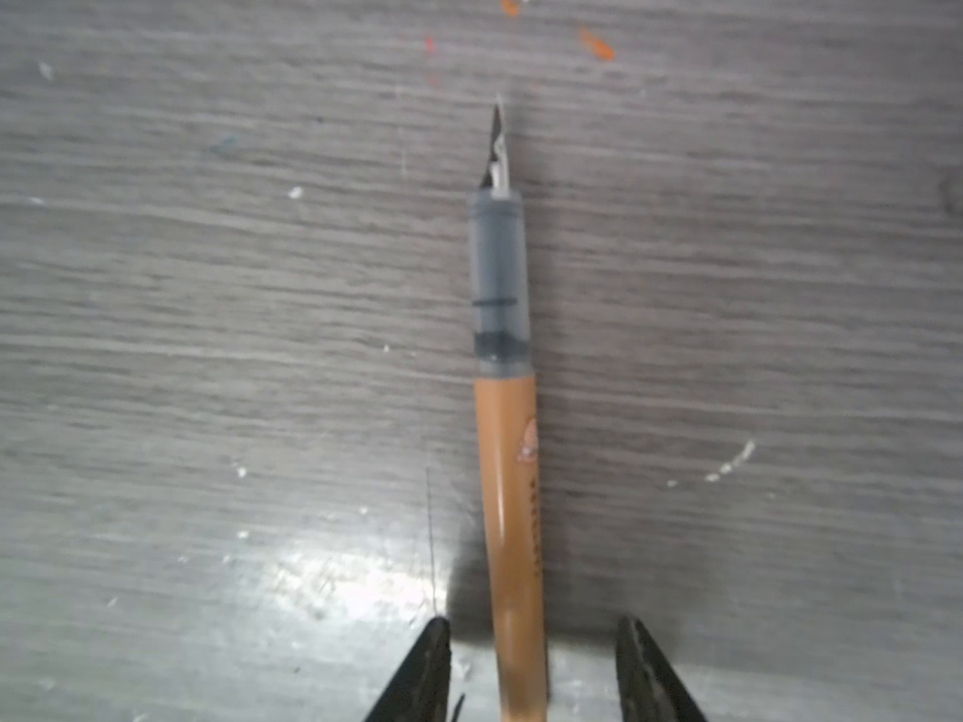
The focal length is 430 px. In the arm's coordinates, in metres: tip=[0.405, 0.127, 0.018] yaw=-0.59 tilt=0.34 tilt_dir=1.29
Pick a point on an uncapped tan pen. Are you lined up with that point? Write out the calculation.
Uncapped tan pen: pixel (508, 482)
Spot straight below the gripper: (534, 639)
Gap right in the image ≈ -0.004 m
Gap up in the image ≈ 0.036 m
Image right, in the arm's axes = (cos(yaw), sin(yaw)) = (cos(-0.59), sin(-0.59)) = (0.831, -0.556)
Image up, in the arm's axes = (-sin(yaw), cos(yaw)) = (0.556, 0.831)
Move = gap right × image right + gap up × image up = -0.004 × (0.831, -0.556) + 0.036 × (0.556, 0.831) = (0.017, 0.032) m
Target = tip + move = (0.405, 0.127) + (0.017, 0.032) = (0.422, 0.159) m
Length of the move = √(0.017² + 0.032²) = 0.036 m
Lined up (within 0.02 m)? 0.036 ≥ 0.02, so no
